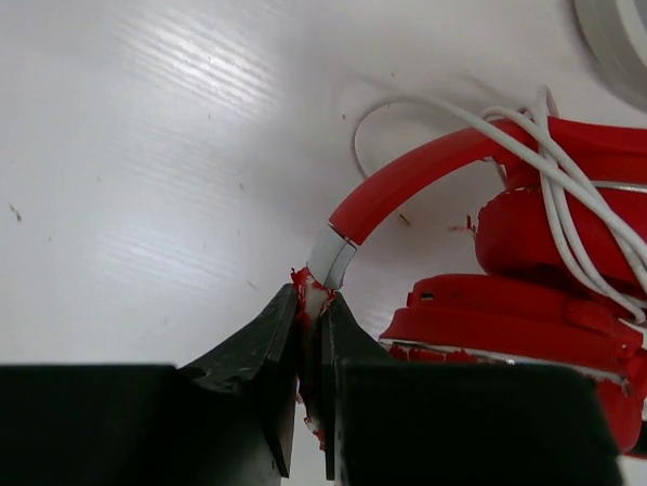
Estimate the distance between the camera and the earcups at (552, 252). Use a full sentence.
The scene depth at the earcups at (552, 252) is 0.122 meters.

Estimate the distance between the camera and the point at (122, 264). Use a full sentence.
The scene depth at the point at (122, 264) is 0.234 meters.

Estimate the distance between the camera and the point at (123, 354). Use a full sentence.
The scene depth at the point at (123, 354) is 0.254 meters.

Estimate the distance between the camera and the point at (106, 209). Use a full sentence.
The scene depth at the point at (106, 209) is 0.222 meters.

Estimate the distance between the camera and the point at (344, 142). Use a full sentence.
The scene depth at the point at (344, 142) is 0.218 meters.

Estimate the distance between the camera and the point at (456, 259). Use a full sentence.
The scene depth at the point at (456, 259) is 0.245 meters.

